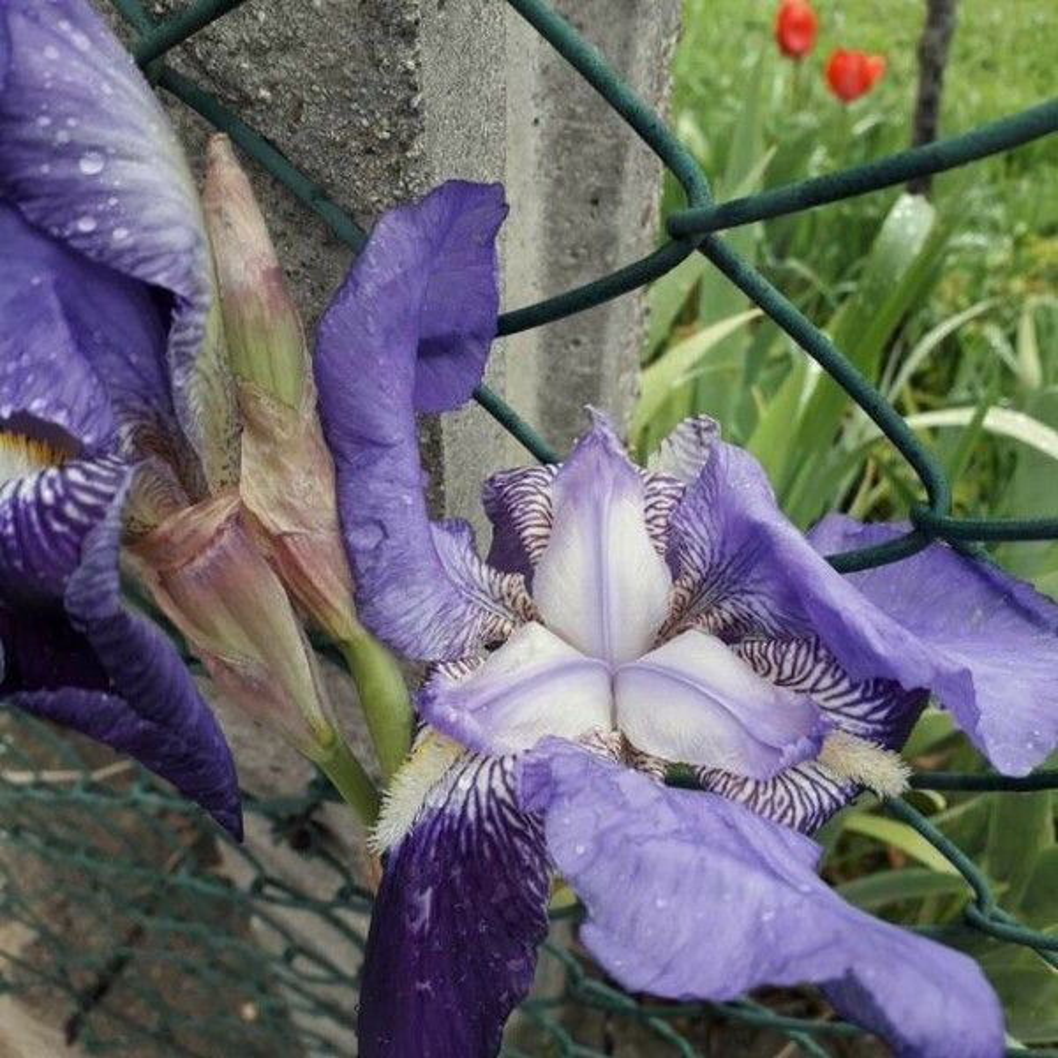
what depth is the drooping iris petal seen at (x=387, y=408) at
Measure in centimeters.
~31.3 cm
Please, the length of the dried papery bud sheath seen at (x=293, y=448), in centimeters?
~9.6 cm
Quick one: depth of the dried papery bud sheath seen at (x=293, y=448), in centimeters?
~31.6 cm
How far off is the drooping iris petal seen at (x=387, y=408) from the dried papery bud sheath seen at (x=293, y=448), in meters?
~0.015 m
